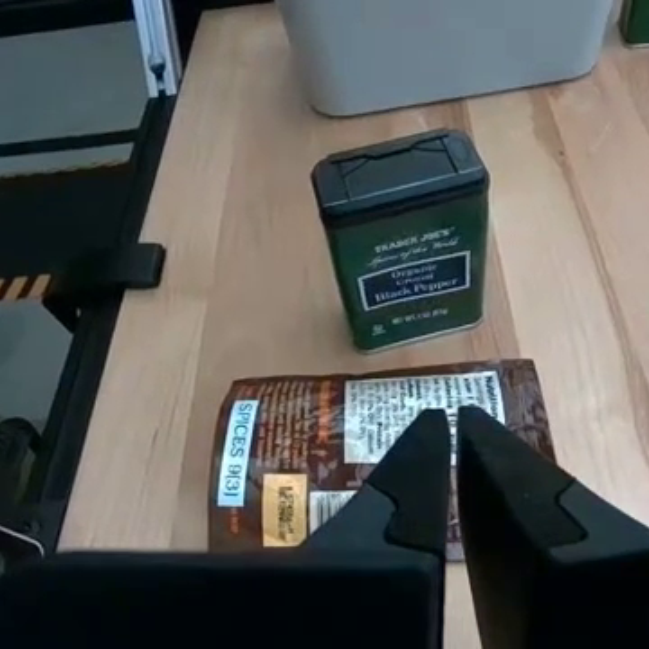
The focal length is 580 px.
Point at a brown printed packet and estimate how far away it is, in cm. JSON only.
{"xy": [352, 442], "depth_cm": 21.4}
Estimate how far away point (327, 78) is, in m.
0.321
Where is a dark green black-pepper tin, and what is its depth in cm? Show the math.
Position in the image: (399, 244)
Opposite edges: (332, 258), (488, 219)
Size in the image = √((488 - 332)² + (258 - 219)²) = 161 px
True size ≈ 5.7 cm
Distance = focal length · true size / size in the image = 580 · 5.7 / 161 = 20.5 cm
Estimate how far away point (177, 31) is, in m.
0.403
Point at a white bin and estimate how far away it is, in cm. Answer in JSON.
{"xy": [442, 44], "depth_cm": 31.2}
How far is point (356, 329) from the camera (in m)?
0.238
